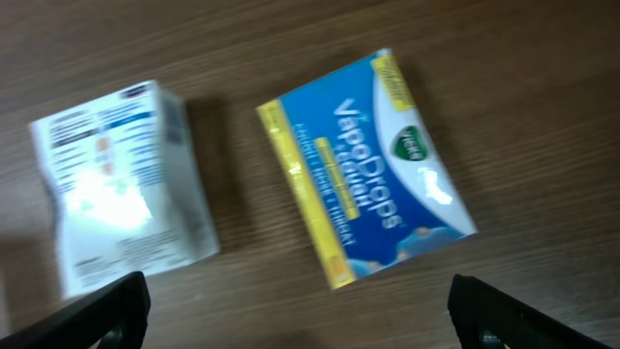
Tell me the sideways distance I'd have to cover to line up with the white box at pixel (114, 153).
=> Left by 4.2 inches
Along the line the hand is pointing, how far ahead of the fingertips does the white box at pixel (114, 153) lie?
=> 3.5 inches
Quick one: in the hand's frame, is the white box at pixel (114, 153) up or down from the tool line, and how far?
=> Up by 0.4 inches
